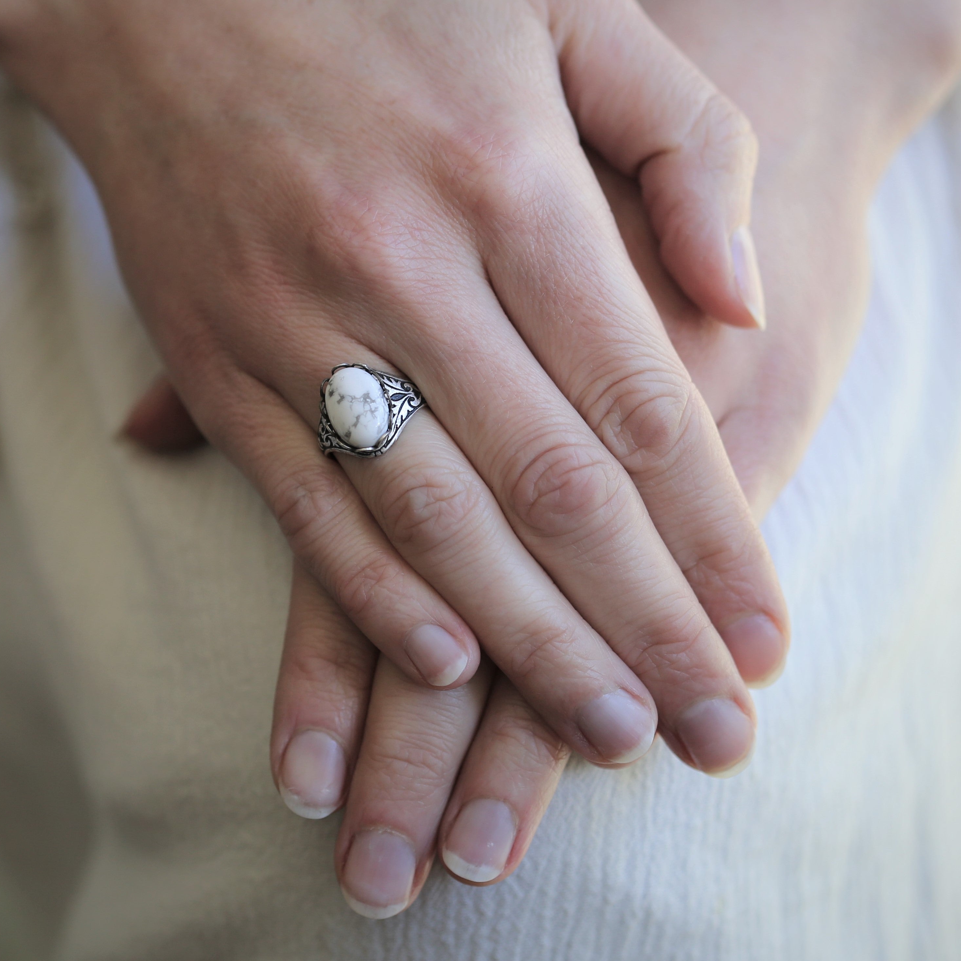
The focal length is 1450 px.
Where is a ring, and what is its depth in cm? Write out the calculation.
Location: (364, 410)
Opposite edges: (319, 429), (416, 388)
Apparent span = √((416 − 319)² + (429 − 388)²) = 105 px
True span ≈ 1.8 cm
Depth = focal length × true span ÷ apparent span = 1450 × 1.8 ÷ 105 = 24.9 cm
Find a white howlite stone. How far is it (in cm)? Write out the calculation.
Location: (357, 406)
Opposite edges: (344, 367), (369, 446)
Apparent span = √((369 − 344)² + (446 − 367)²) = 83 px
True span ≈ 1.4 cm
Depth = focal length × true span ÷ apparent span = 1450 × 1.4 ÷ 83 = 24.5 cm
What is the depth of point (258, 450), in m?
0.273
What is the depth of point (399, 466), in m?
0.255
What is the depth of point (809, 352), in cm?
29.6
